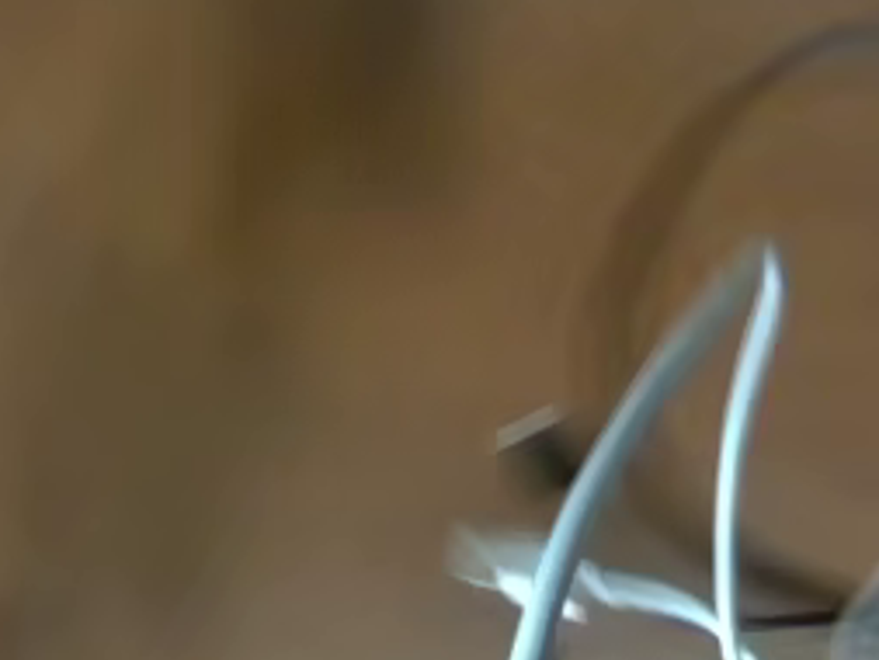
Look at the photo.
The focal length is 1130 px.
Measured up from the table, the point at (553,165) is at 0.000m.
